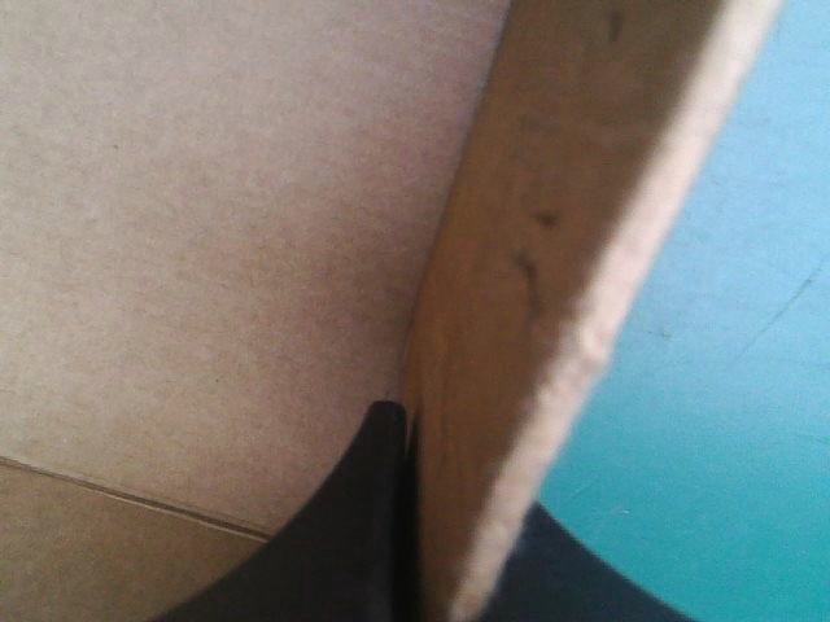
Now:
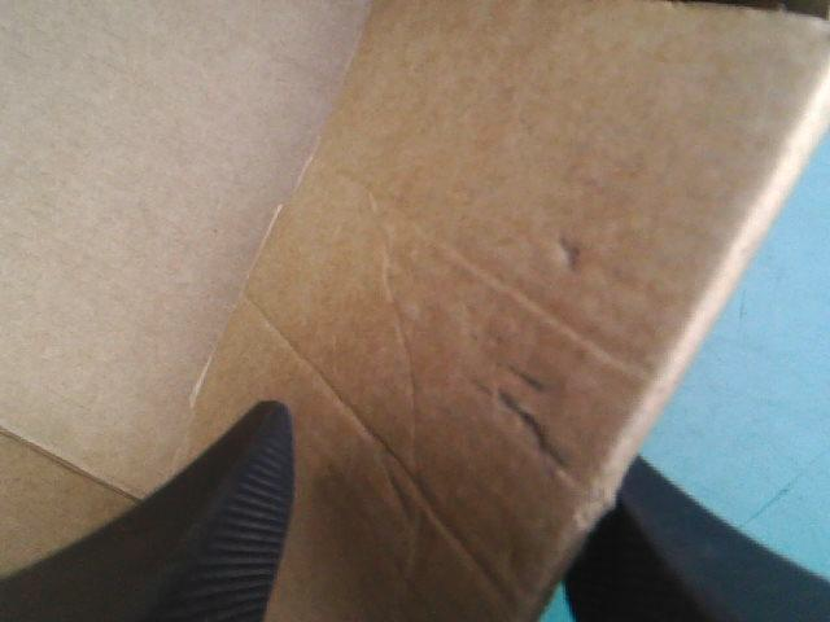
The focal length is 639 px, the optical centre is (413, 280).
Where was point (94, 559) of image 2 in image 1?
on the gripper
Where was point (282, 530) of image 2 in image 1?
on the gripper
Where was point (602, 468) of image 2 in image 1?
moved
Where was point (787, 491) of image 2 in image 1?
out of view
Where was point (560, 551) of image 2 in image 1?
moved
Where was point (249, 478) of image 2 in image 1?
on the gripper
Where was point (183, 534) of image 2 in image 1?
on the gripper
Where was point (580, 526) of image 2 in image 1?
moved
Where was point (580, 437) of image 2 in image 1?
moved
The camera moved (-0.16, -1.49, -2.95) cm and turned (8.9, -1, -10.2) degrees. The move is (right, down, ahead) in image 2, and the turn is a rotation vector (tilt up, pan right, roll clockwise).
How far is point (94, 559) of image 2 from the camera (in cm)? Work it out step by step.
Match in image 1: it moves with the camera, so can't triangulate
Depth by eye: about 7.0 cm
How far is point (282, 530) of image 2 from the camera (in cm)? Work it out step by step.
Match in image 1: it moves with the camera, so can't triangulate
Depth by eye: about 11.5 cm
